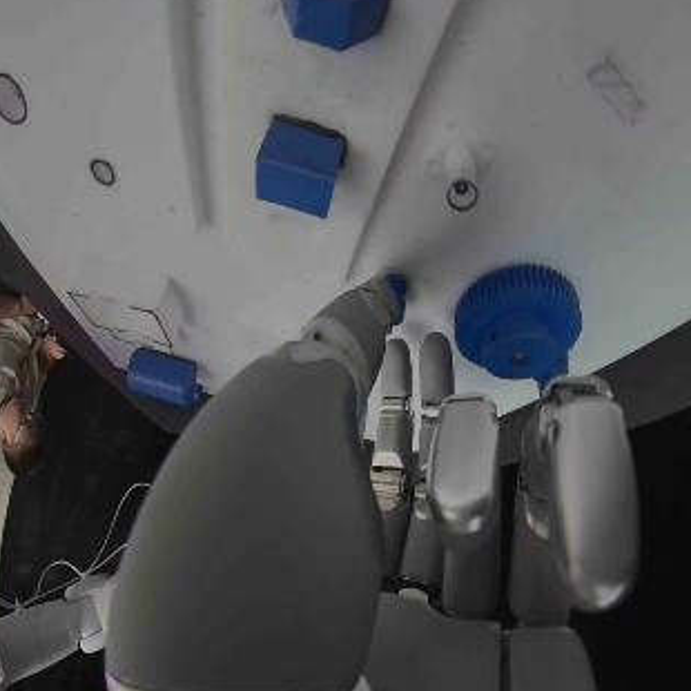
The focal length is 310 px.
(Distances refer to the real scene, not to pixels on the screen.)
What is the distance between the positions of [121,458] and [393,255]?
64.02 inches

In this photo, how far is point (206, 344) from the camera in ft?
0.686

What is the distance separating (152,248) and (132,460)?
1.553m

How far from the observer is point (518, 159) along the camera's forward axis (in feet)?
0.253

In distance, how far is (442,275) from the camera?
12.1cm

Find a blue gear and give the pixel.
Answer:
(513,319)

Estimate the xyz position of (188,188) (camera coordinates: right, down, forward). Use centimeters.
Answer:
(-5.7, -4.9, 9.7)

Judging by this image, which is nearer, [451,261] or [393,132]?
[393,132]

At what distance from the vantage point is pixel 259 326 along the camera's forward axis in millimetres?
178

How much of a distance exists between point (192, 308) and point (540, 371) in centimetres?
19.5

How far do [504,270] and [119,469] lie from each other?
166.0 cm

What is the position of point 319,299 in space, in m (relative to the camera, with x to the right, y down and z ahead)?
(-0.013, -0.018, 0.145)

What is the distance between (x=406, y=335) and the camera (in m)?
0.157

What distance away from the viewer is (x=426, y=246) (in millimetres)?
111

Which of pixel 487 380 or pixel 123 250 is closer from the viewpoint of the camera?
pixel 123 250

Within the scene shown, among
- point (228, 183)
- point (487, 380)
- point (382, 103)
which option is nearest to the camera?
point (382, 103)

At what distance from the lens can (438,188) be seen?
0.092m

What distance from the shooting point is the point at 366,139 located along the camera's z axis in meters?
0.078
